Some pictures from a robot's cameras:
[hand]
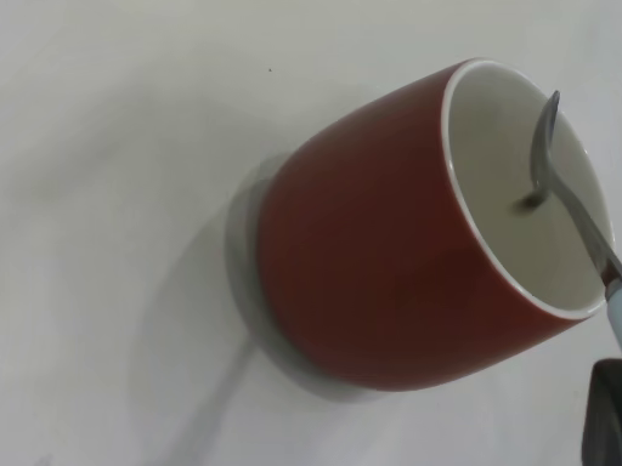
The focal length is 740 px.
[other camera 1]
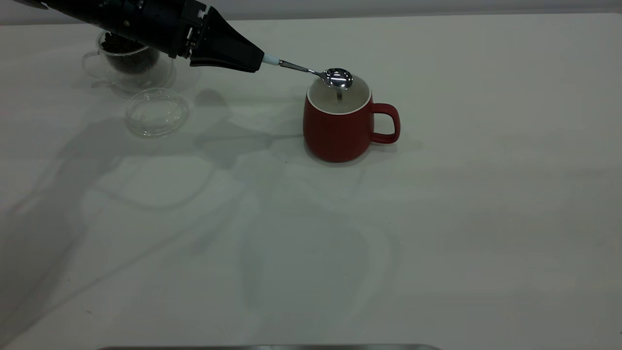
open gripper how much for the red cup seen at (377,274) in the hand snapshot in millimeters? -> 91mm
